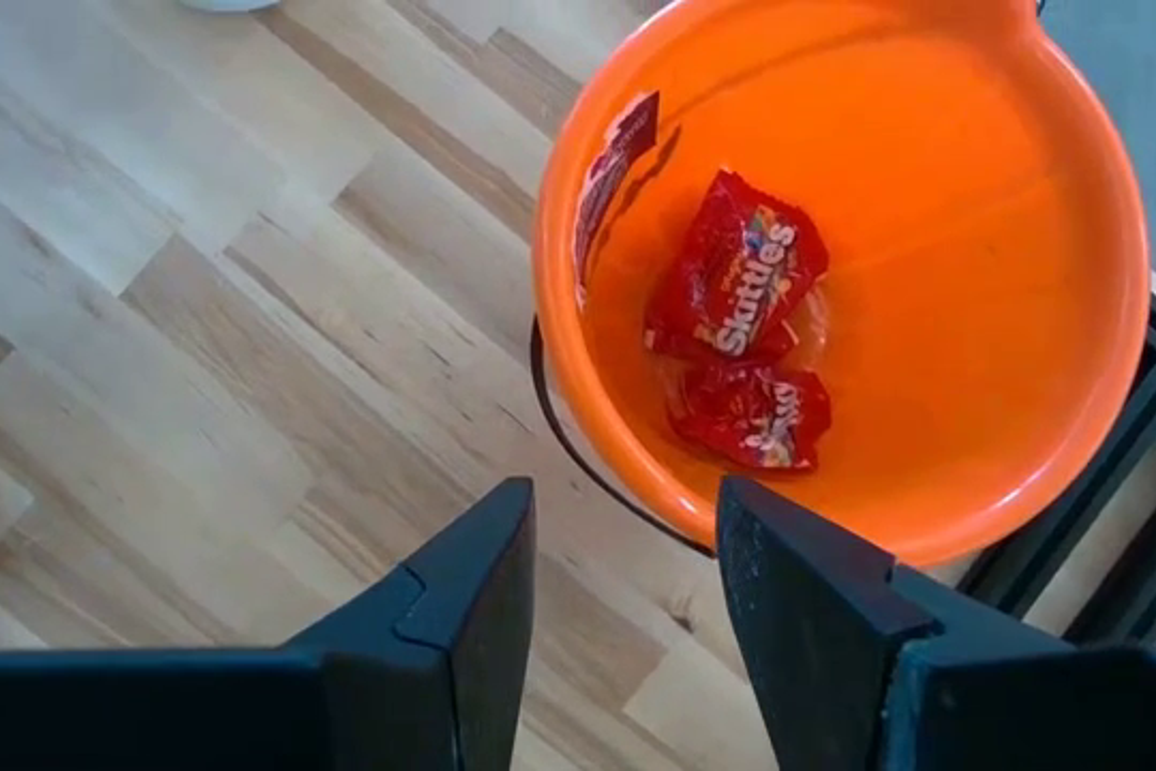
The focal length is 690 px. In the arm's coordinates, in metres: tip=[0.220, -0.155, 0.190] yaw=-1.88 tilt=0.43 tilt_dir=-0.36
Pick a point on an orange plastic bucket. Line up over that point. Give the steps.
Orange plastic bucket: at (1071, 277)
Spot straight below the gripper: (605, 475)
Error right in the image ≈ 0.139 m
Error up in the image ≈ 0.057 m
Image right, in the arm's axes = (cos(yaw), sin(yaw)) = (cos(-1.88), sin(-1.88)) = (-0.304, -0.953)
Image up, in the arm's axes = (-sin(yaw), cos(yaw)) = (0.953, -0.304)
Move = error right × image right + error up × image up = 0.139 × (-0.304, -0.953) + 0.057 × (0.953, -0.304) = (0.012, -0.150) m
New position = tip + move = (0.220, -0.155) + (0.012, -0.150) = (0.232, -0.305) m
Length of the move = √(0.012² + (-0.150)²) = 0.150 m
Lined up already (within 0.02 m)? 0.150 ≥ 0.02, so no
